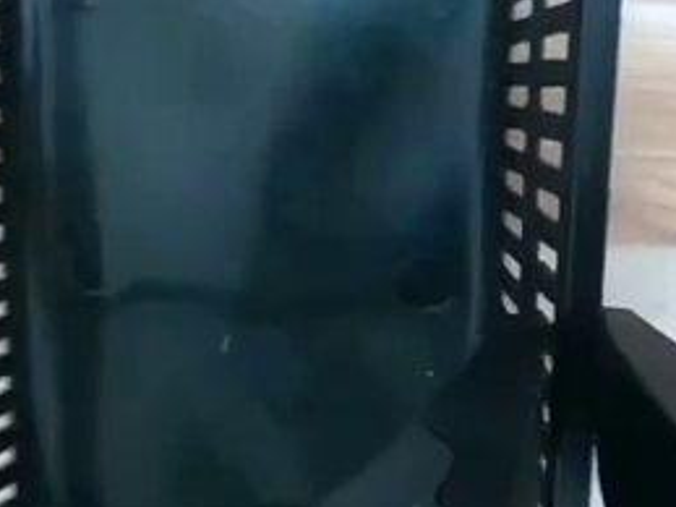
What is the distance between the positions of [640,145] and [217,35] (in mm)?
77

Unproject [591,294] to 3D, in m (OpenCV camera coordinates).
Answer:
(0.030, 0.005, 0.095)

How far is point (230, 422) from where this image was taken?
0.17 meters

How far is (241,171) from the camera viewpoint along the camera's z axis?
6.14 inches

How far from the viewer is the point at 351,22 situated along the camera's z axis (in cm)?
14.6

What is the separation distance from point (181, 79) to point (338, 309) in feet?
0.16

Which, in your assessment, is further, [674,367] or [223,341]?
[223,341]

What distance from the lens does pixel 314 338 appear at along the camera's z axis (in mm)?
160

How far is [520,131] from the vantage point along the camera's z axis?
5.19 inches

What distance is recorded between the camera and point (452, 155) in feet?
0.49

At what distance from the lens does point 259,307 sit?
16.1 cm

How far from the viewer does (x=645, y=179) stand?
0.472 feet

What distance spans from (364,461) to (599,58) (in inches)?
3.88

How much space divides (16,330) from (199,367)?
3.3 centimetres

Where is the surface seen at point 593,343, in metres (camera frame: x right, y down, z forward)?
(0.031, 0.011, 0.098)

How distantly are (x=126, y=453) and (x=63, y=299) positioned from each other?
0.103 feet

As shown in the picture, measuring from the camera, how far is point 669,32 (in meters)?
0.14

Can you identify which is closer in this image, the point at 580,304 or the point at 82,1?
the point at 580,304

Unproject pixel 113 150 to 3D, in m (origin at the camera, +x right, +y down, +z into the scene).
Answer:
(-0.039, -0.019, 0.160)

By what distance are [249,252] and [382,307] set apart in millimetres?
26

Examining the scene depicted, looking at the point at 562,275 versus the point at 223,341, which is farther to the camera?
the point at 223,341
